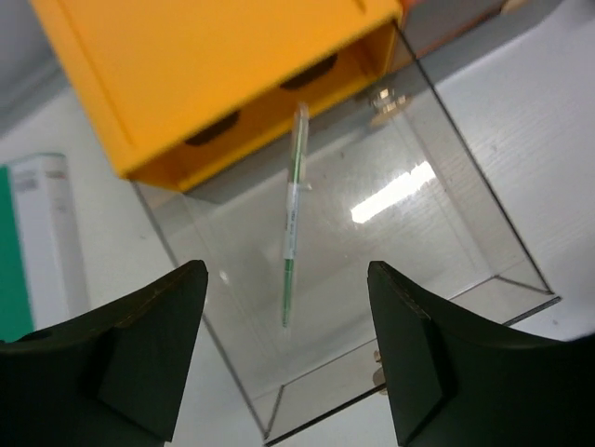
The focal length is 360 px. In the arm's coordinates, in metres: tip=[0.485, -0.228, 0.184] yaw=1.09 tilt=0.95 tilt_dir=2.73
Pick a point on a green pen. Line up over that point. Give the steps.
Green pen: at (300, 118)
Spot straight below the gripper: (314, 258)
Gap right in the picture ≈ -0.003 m
Gap up in the picture ≈ 0.094 m
Picture right, in the arm's axes = (cos(yaw), sin(yaw)) = (cos(1.09), sin(1.09)) = (0.462, 0.887)
Picture up, in the arm's axes = (-sin(yaw), cos(yaw)) = (-0.887, 0.462)
Move = gap right × picture right + gap up × picture up = -0.003 × (0.462, 0.887) + 0.094 × (-0.887, 0.462) = (-0.085, 0.041) m
Target = tip + move = (0.485, -0.228) + (-0.085, 0.041) = (0.400, -0.187) m
Length of the move = √((-0.085)² + 0.041²) = 0.094 m
Lined up already (within 0.02 m)? 0.094 ≥ 0.02, so no
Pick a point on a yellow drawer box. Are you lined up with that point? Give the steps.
Yellow drawer box: at (187, 84)
Spot straight below the gripper: (314, 258)
Gap right in the picture ≈ -0.052 m
Gap up in the picture ≈ 0.089 m
Picture right, in the arm's axes = (cos(yaw), sin(yaw)) = (cos(1.09), sin(1.09)) = (0.462, 0.887)
Picture up, in the arm's axes = (-sin(yaw), cos(yaw)) = (-0.887, 0.462)
Move = gap right × picture right + gap up × picture up = -0.052 × (0.462, 0.887) + 0.089 × (-0.887, 0.462) = (-0.103, -0.005) m
Target = tip + move = (0.485, -0.228) + (-0.103, -0.005) = (0.382, -0.233) m
Length of the move = √((-0.103)² + (-0.005)²) = 0.103 m
Lined up (within 0.02 m)? 0.103 ≥ 0.02, so no
